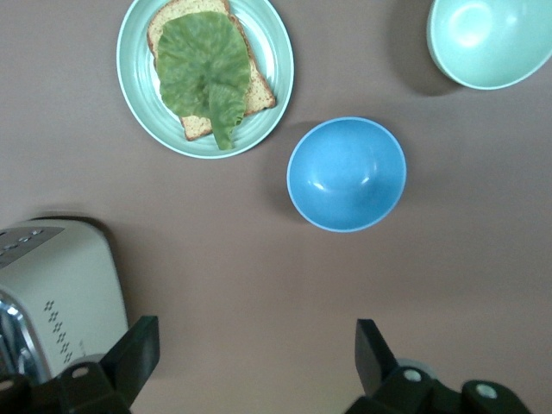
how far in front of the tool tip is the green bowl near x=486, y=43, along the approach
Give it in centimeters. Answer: 23.1cm
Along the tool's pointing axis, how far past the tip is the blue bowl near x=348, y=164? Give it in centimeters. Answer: 27.4cm
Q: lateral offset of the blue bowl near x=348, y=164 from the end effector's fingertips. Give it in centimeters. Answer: right: 9.8cm
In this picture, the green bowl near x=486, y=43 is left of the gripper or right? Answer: right
